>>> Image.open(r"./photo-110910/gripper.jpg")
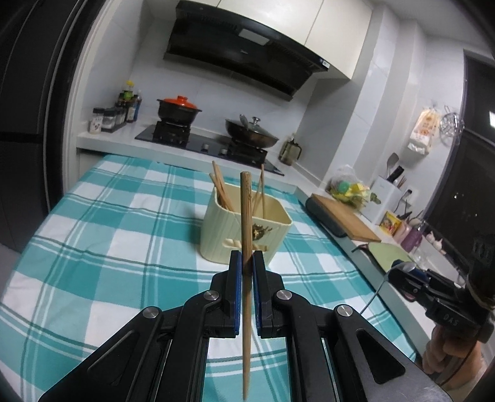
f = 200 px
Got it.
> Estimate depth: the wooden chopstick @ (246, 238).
128 mm
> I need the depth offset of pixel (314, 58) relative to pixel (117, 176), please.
312 mm
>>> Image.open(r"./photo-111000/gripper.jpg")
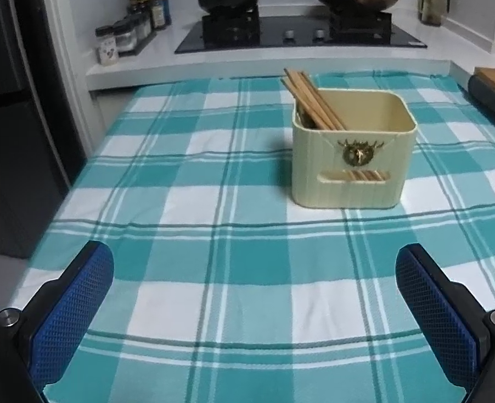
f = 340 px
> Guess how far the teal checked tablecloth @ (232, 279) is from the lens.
386 mm
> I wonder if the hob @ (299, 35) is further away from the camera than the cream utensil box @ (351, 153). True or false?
true
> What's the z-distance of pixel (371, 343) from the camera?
308 mm
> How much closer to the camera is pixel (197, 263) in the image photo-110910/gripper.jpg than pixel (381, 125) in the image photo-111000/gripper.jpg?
134 mm
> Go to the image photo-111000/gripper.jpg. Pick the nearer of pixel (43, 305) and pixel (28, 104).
pixel (43, 305)
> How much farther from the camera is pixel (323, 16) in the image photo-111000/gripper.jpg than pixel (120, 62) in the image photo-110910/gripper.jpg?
473 mm
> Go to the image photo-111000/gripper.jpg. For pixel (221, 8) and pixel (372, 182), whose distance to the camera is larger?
pixel (221, 8)
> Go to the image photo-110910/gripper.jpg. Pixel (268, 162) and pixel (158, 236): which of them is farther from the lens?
pixel (268, 162)
